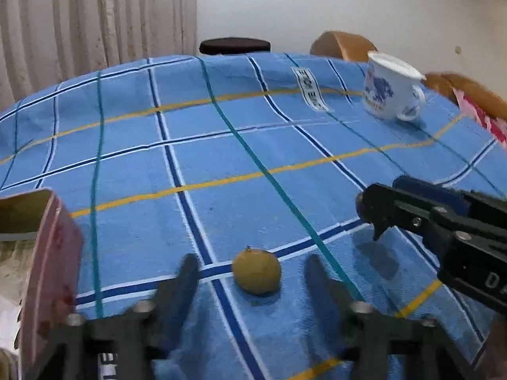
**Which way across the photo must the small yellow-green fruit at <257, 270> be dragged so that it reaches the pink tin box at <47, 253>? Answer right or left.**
left

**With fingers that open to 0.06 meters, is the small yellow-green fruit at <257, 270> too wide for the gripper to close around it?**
no

